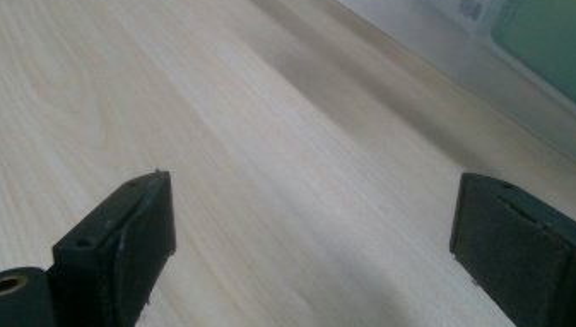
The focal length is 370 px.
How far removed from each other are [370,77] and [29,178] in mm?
175

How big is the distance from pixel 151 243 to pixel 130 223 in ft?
0.038

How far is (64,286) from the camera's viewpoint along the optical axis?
2.51 inches

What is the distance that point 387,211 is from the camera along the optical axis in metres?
0.157

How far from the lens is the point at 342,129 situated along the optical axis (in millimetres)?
177

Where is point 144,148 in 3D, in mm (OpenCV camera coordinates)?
(-70, -8, 179)

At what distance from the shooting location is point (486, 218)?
0.086m

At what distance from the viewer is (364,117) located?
180 mm

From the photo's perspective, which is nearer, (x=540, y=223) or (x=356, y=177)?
(x=540, y=223)

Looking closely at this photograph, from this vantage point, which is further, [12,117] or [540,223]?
[12,117]

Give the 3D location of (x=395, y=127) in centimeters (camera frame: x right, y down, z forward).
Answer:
(5.0, -1.7, 17.6)

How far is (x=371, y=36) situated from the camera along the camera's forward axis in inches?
8.02

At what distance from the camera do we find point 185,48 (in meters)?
0.209

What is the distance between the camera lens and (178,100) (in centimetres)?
19.2

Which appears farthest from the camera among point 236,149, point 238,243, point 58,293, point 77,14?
point 77,14

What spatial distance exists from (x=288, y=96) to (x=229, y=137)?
3.6 centimetres

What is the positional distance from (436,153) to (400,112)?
26mm

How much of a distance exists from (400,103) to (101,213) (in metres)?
0.147

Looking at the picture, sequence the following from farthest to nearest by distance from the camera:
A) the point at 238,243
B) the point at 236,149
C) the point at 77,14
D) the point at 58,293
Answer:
1. the point at 77,14
2. the point at 236,149
3. the point at 238,243
4. the point at 58,293

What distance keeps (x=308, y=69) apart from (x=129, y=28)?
0.115 m

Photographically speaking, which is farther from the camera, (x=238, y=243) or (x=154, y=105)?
(x=154, y=105)

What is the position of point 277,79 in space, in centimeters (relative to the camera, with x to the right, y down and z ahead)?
(-0.5, -4.4, 19.4)

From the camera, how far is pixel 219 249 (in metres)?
0.153
